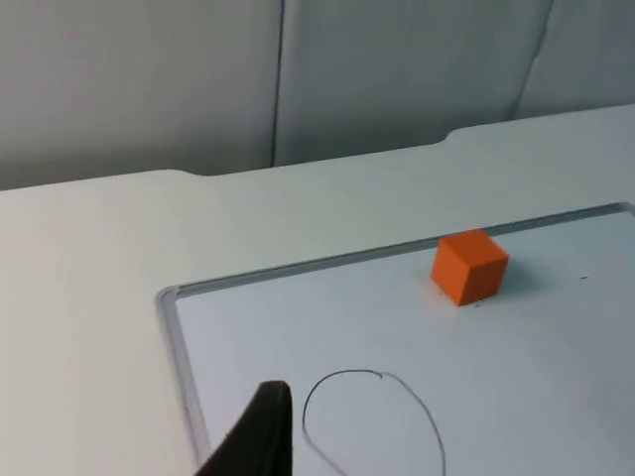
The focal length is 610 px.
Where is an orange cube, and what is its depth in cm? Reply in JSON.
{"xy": [468, 268], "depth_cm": 57.4}
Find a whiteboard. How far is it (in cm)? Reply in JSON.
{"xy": [521, 372], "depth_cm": 54.6}
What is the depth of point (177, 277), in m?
0.610
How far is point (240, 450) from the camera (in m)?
0.088
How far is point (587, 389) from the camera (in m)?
0.538
